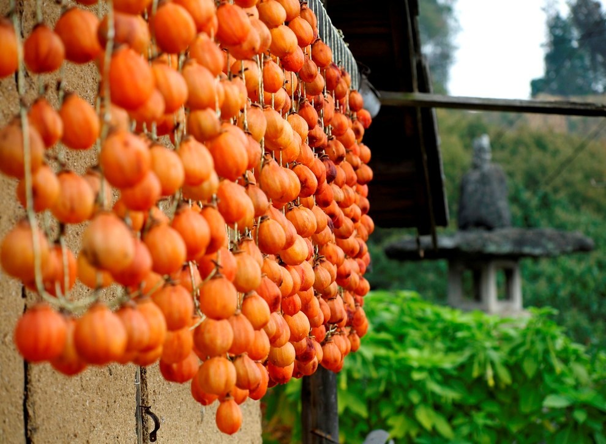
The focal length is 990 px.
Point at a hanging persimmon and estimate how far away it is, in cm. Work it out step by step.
Position in the image: (100, 336)
Edges: (96, 303), (103, 364)
Span in the image = sqrt((103 - 96)^2 + (364 - 303)^2) = 61 px
Actual span: about 7.7 cm
Distance = focal length * actual span / span in the image = 990 * 7.7 / 61 = 125.0 cm
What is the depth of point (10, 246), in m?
1.228
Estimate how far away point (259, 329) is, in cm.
135.1
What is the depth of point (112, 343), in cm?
123.5
